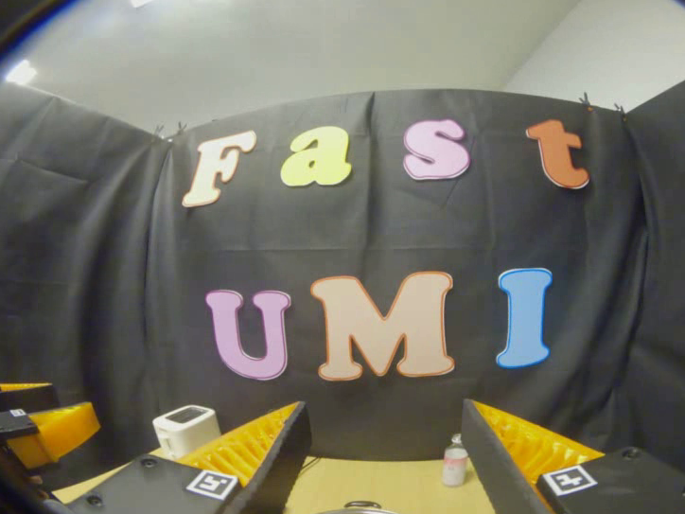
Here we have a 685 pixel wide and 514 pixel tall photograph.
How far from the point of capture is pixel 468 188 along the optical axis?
0.820 metres

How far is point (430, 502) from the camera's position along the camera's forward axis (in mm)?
484

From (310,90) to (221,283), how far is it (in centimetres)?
130.9

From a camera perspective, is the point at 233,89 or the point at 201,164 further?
the point at 233,89

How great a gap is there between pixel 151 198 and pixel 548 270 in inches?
56.50

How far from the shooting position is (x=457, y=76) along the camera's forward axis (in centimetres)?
165.9

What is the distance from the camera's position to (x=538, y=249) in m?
0.738

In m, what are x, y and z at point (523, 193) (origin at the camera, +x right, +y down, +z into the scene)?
(0.537, -0.231, 0.782)

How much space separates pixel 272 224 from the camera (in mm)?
902

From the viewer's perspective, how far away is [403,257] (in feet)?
2.680

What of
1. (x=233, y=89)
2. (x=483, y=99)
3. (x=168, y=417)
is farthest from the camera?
(x=233, y=89)

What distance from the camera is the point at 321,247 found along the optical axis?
34.24 inches

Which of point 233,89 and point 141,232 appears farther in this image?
point 233,89

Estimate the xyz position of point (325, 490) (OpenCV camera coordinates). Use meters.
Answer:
(-0.077, 0.691, 0.576)

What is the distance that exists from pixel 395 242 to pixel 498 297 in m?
0.333

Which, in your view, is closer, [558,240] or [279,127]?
[558,240]

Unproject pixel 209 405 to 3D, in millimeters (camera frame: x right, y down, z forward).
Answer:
(-444, 513, 791)

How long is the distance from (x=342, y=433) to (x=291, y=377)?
0.795 ft

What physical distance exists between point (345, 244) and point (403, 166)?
0.326 meters

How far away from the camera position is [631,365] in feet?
1.769

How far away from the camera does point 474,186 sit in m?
0.818

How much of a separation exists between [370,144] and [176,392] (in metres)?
1.080

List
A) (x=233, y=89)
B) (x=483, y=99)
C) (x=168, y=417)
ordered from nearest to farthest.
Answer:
(x=168, y=417) → (x=483, y=99) → (x=233, y=89)
